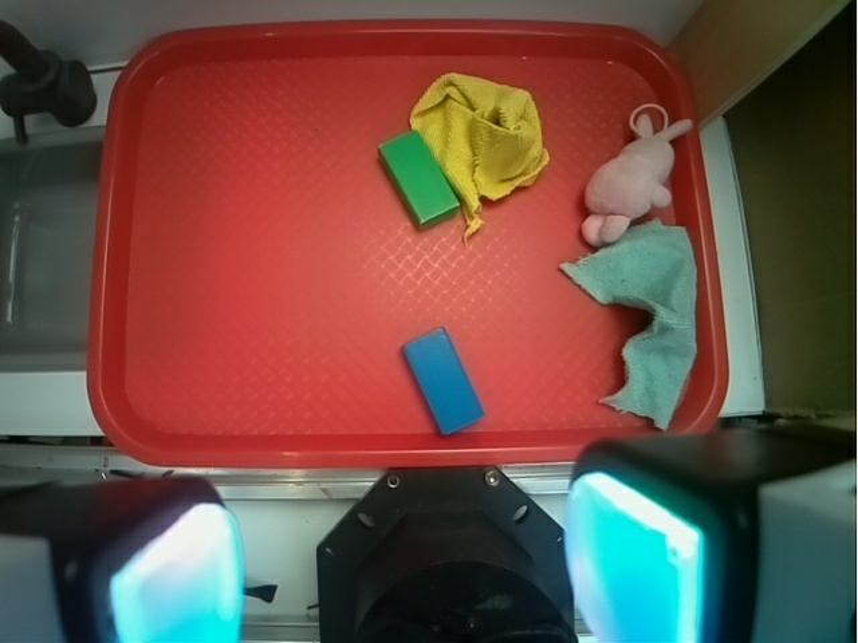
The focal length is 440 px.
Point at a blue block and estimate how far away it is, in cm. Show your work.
Pixel: (443, 381)
Edge pixels: (422, 337), (465, 428)
Apparent span = √((465 − 422)² + (428 − 337)²) = 101 px
Real span ≈ 6.3 cm
Distance from the camera = focal length × real span ÷ apparent span = 440 × 6.3 ÷ 101 = 27.4 cm
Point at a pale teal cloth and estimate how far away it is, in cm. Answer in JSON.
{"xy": [675, 291], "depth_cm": 27.3}
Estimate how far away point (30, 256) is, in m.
0.29
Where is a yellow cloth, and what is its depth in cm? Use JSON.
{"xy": [488, 133], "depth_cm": 27.7}
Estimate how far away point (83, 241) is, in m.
0.30
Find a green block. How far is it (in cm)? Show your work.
Pixel: (420, 180)
Edge pixels: (396, 137), (441, 218)
Apparent span = √((441 − 396)² + (218 − 137)²) = 93 px
Real span ≈ 6.3 cm
Distance from the camera = focal length × real span ÷ apparent span = 440 × 6.3 ÷ 93 = 29.8 cm
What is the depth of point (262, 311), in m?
0.29
